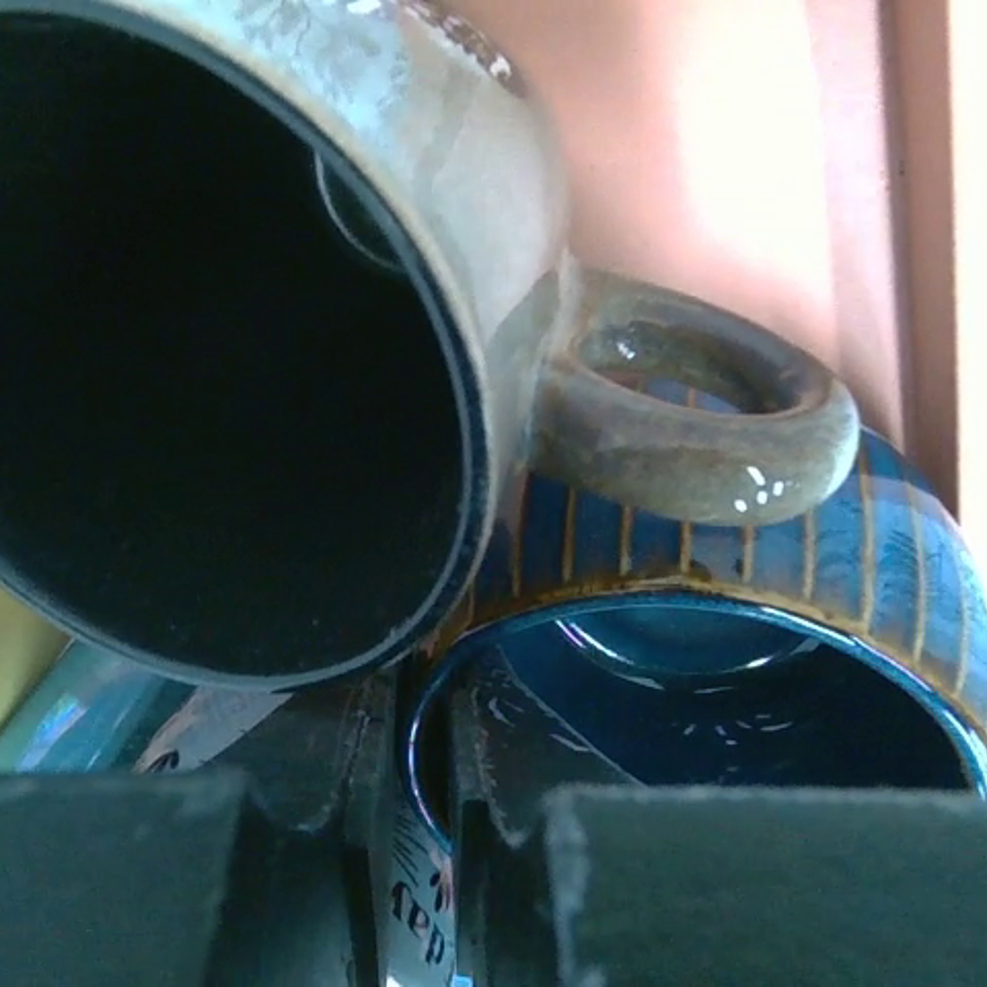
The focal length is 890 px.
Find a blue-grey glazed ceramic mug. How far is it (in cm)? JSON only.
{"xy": [677, 652], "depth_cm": 15.7}
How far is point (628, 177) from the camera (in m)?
0.141
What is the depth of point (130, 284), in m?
0.116
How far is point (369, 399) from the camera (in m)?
0.125
